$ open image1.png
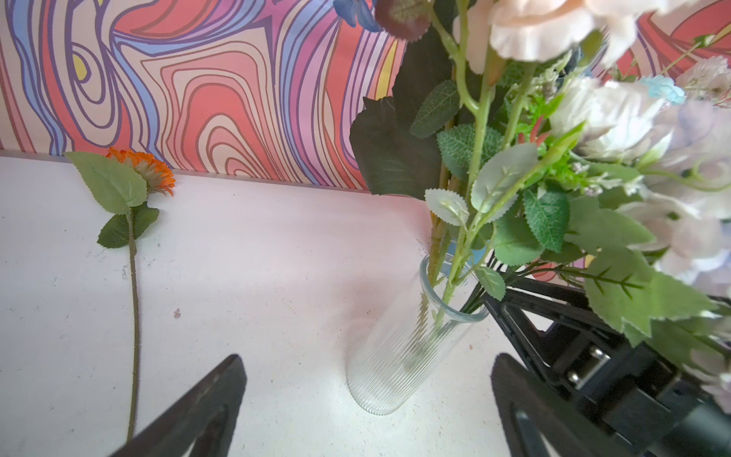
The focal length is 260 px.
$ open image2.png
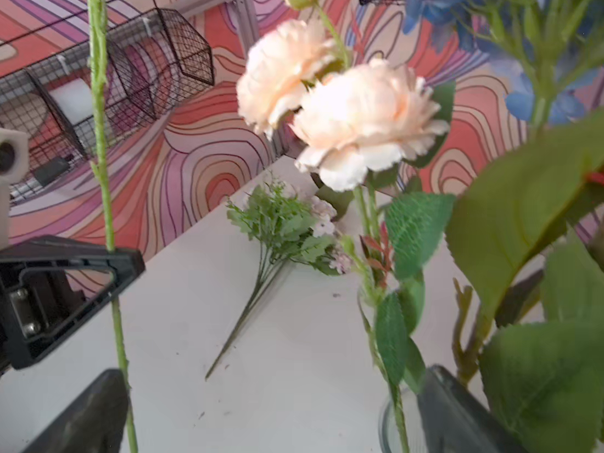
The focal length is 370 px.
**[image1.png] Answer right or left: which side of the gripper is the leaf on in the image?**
Left.

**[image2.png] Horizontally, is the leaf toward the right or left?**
Right.

